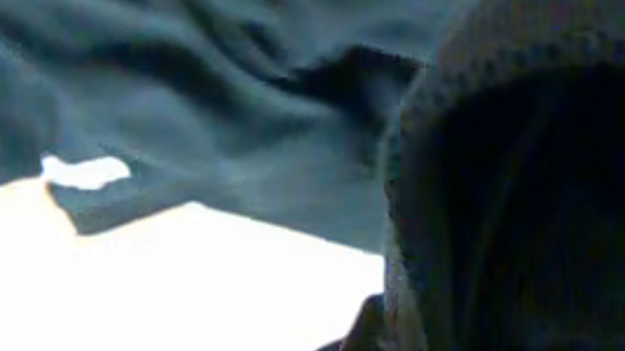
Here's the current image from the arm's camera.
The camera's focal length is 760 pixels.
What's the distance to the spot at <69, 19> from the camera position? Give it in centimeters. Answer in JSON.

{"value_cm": 25.5}

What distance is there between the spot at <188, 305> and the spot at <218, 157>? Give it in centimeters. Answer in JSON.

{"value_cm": 12.2}

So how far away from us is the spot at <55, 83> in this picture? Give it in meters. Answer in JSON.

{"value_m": 0.266}

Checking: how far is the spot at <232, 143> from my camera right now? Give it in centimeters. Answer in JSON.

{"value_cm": 25.0}

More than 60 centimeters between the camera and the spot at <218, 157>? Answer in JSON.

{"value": false}

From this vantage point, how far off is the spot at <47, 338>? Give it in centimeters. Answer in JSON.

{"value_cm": 42.1}

